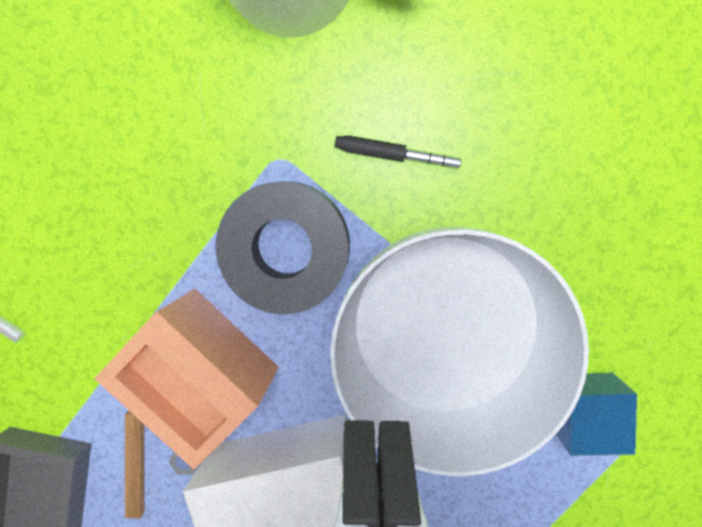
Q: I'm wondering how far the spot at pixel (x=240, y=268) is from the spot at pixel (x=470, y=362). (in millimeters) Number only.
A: 137
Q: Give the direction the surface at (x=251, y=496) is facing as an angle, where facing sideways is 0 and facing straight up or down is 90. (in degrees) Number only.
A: 90
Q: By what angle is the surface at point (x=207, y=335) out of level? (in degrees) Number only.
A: 90
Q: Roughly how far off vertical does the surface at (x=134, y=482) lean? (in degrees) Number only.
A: 88
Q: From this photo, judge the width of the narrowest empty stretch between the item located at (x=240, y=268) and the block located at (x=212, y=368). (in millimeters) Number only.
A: 20
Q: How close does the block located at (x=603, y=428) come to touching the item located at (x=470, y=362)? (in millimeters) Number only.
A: 8
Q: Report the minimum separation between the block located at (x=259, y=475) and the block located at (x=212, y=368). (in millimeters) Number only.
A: 12
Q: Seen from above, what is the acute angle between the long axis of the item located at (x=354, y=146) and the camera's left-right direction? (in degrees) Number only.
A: 10
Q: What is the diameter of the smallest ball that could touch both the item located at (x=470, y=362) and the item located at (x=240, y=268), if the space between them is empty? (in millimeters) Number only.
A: 8
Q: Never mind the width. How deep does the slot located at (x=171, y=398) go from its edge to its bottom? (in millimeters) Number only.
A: 17
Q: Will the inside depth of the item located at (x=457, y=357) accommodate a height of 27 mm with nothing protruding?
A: yes
